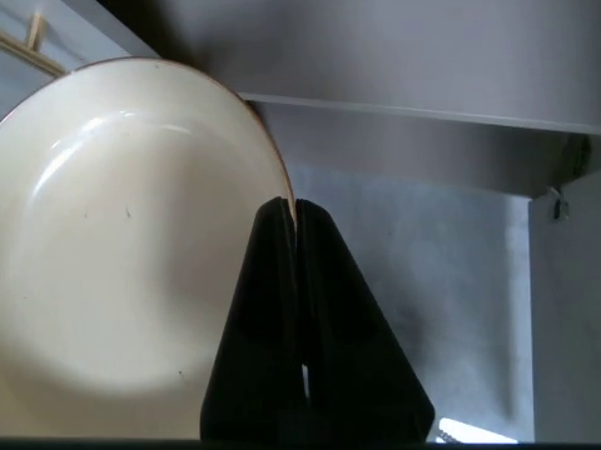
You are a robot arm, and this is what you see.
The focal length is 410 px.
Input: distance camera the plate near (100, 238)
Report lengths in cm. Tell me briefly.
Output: Depth: 17.5 cm.
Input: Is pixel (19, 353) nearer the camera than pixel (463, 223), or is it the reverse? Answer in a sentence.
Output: Pixel (19, 353) is closer.
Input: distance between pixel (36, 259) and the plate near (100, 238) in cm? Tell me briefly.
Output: Best guess: 3.1 cm.
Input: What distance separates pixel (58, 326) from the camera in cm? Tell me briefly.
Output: Maybe 16.8 cm.
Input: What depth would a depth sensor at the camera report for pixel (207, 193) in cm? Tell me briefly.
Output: 17.0 cm or so.
